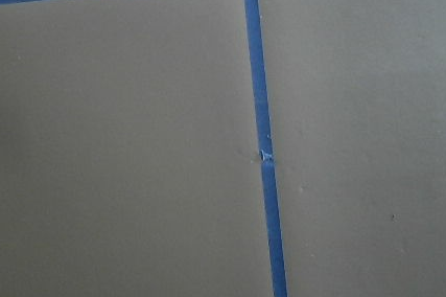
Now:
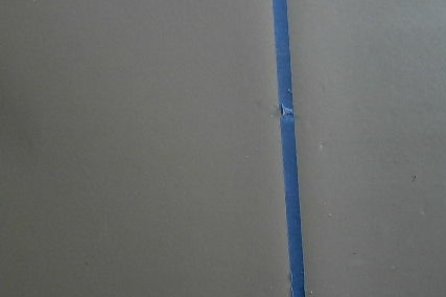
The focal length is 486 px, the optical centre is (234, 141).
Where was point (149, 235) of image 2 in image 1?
[137, 281]
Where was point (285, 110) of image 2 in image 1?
[265, 155]
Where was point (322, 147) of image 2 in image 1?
[302, 190]
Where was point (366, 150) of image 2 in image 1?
[344, 191]
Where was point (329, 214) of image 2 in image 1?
[311, 255]
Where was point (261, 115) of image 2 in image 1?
[242, 161]
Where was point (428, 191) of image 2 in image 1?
[407, 230]
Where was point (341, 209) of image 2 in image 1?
[322, 250]
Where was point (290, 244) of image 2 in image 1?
[275, 285]
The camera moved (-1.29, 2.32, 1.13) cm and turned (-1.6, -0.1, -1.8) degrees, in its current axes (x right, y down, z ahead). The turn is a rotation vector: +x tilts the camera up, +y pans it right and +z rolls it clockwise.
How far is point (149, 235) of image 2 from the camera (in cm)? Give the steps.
In image 1: (137, 281)
Lens distortion: small
Corrected for the turn = (137, 281) rotated by (1.6, 0.1, 1.8) degrees = (135, 263)
Disparity in y = 263 - 235 = 28 px
Pixels from centre = 263 - 141 = 122 px
Depth = (focal length × move down - pixels from centre × move ahead) / disparity = (486 × 2.32 - 122 × 1.13) / 28 = (1127.52 - 137.86) / 28 = 989.66 / 28 = 35.3 cm
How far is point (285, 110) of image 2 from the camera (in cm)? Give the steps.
In image 1: (265, 155)
Lens distortion: small
Corrected for the turn = (265, 155) rotated by (1.6, 0.1, 1.8) degrees = (266, 142)
Disparity in y = 142 - 110 = 32 px
Pixels from centre = 142 - 141 = 1 px
Depth = (focal length × move down - pixels from centre × move ahead) / disparity = (486 × 2.32 - 1 × 1.13) / 32 = (1127.52 - 1.13) / 32 = 1126.39 / 32 = 35.2 cm
